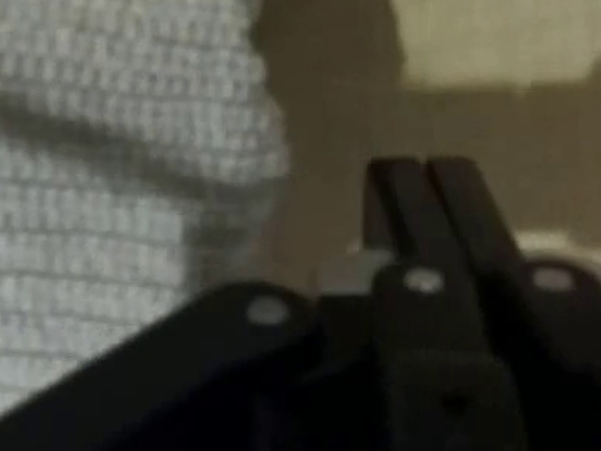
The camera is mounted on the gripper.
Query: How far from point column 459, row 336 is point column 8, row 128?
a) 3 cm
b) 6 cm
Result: b)
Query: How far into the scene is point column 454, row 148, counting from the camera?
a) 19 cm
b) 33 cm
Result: a)
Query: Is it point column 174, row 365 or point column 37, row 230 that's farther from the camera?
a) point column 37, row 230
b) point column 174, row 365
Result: a)
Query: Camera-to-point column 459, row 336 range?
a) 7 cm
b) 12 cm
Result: b)
